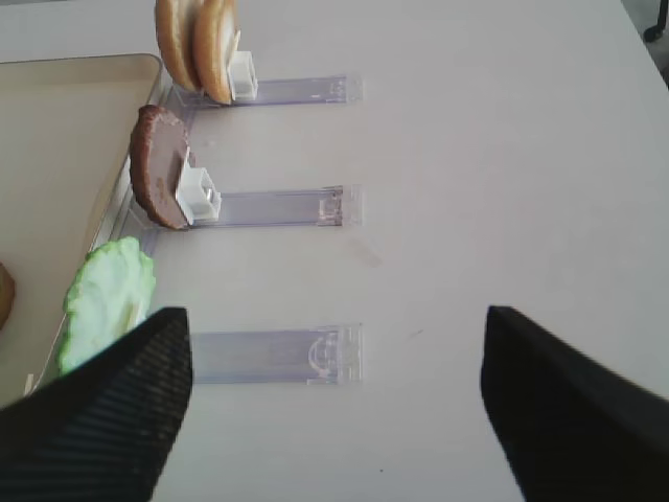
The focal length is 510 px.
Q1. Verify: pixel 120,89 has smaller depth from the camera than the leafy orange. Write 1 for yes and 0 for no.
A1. no leafy orange in this image

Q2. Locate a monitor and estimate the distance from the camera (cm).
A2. no monitor visible

